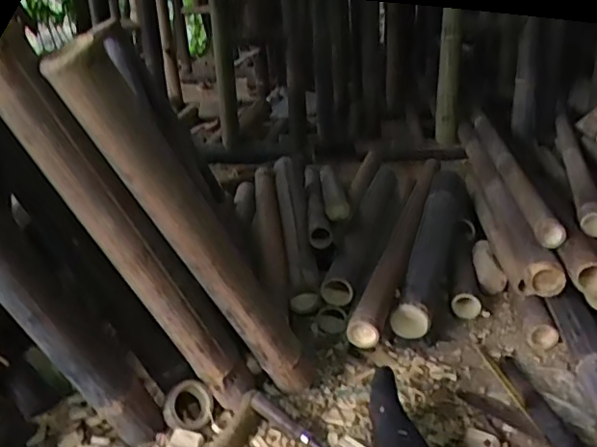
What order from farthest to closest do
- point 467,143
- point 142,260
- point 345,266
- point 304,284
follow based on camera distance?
point 467,143
point 345,266
point 304,284
point 142,260

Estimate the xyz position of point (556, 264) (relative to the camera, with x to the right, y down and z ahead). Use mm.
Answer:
(435, 69, 977)

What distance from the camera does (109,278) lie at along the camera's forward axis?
78.5 centimetres

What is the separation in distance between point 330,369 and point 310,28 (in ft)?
4.384

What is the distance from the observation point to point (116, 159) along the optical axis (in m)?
0.665

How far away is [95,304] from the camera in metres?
0.829

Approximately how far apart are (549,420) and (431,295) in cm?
40.2

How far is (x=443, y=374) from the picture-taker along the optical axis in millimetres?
968

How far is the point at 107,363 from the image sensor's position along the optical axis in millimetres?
794

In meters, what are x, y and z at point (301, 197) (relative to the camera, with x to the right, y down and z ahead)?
(0.008, -0.063, 1.371)

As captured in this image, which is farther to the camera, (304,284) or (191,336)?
(304,284)

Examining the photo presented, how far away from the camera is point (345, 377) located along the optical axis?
974 millimetres

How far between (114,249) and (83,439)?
1.087 ft

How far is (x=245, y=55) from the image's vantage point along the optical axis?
2.663m

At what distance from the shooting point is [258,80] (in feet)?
8.834

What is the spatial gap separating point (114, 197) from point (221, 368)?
12.24 inches

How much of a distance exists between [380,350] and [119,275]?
1.621ft

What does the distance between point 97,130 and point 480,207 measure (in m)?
1.001

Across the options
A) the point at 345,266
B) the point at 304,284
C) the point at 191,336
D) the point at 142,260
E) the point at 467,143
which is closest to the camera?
the point at 142,260

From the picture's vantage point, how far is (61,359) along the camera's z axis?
753 mm

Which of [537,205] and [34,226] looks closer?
[34,226]

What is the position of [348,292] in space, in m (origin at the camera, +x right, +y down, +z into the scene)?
(0.090, 0.125, 1.053)

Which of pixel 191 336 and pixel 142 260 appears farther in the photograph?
pixel 191 336
